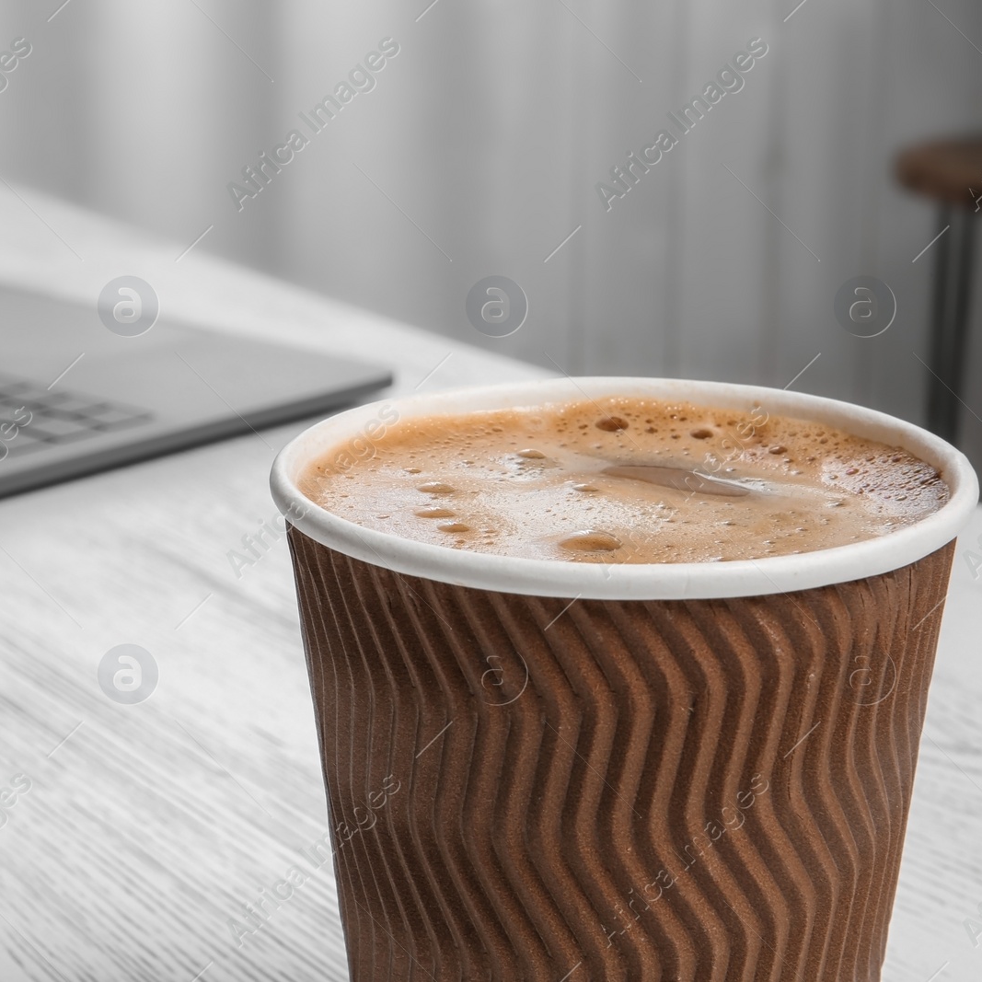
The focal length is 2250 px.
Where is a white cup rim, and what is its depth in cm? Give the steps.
Position in the image: (655, 571)
Edges: (272, 495), (973, 507)
Size in pixels = √((973 − 272)² + (507 − 495)²) = 701 px
True size ≈ 8.5 cm
Depth = focal length × true size ÷ size in pixels = 2250 × 8.5 ÷ 701 = 27.3 cm
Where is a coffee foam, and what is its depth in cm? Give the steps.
Position in the image: (626, 485)
Edges: (303, 476), (948, 489)
Size in pixels = √((948 − 303)² + (489 − 476)²) = 645 px
True size ≈ 8.7 cm
Depth = focal length × true size ÷ size in pixels = 2250 × 8.7 ÷ 645 = 30.3 cm
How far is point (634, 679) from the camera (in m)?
0.270
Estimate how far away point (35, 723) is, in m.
0.388
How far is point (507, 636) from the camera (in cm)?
27.0
